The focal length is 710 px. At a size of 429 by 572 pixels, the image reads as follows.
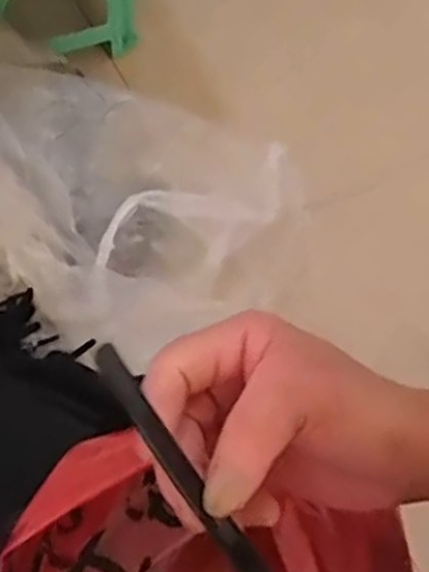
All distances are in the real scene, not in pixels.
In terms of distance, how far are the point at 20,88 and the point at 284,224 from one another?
0.354 meters

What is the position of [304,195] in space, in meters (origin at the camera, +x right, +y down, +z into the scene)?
(0.108, -0.114, 0.881)

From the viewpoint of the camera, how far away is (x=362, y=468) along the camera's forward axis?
27.4cm

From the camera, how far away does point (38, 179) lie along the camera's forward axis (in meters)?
0.735

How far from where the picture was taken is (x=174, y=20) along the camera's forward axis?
1040 millimetres

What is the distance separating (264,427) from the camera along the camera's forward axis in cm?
25.7

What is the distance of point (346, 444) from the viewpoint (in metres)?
0.268

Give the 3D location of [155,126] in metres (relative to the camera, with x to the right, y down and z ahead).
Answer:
(-0.068, -0.184, 0.796)

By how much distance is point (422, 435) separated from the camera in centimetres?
27.7

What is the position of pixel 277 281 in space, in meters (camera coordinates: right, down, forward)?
(0.071, -0.009, 0.850)

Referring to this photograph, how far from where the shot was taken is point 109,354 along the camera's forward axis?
0.809ft

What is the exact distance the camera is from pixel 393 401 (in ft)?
0.909

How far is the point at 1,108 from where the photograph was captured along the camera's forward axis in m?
0.760

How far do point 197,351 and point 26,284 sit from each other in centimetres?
46.8

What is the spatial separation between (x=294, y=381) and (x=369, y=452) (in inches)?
1.43

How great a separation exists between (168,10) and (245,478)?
0.926 metres

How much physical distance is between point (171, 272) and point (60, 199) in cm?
15.9

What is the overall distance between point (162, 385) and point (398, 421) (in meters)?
0.085
